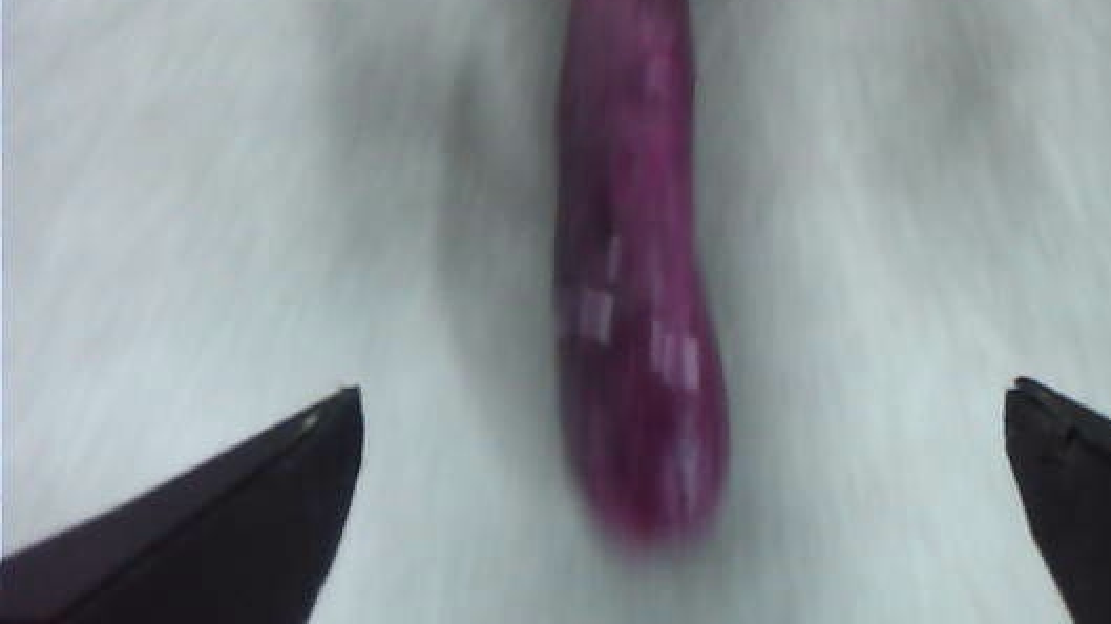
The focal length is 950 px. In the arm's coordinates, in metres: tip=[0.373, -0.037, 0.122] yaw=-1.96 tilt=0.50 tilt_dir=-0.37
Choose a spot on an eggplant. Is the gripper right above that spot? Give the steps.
Eggplant: pixel (637, 347)
Where the gripper would land: (692, 395)
Offset right in the picture ~ -0.012 m
Offset up in the picture ~ 0.010 m
Picture right, in the arm's axes = (cos(yaw), sin(yaw)) = (cos(-1.96), sin(-1.96)) = (-0.379, -0.925)
Picture up, in the arm's axes = (-sin(yaw), cos(yaw)) = (0.925, -0.379)
Move = offset right * picture right + offset up * picture up = -0.012 * (-0.379, -0.925) + 0.010 * (0.925, -0.379) = (0.014, 0.007) m
Target = tip + move = (0.373, -0.037) + (0.014, 0.007) = (0.387, -0.030) m
Distance to move = sqrt(0.014**2 + 0.007**2) = 0.016 m
Lined up (within 0.02 m)? 0.016 < 0.02, so yes
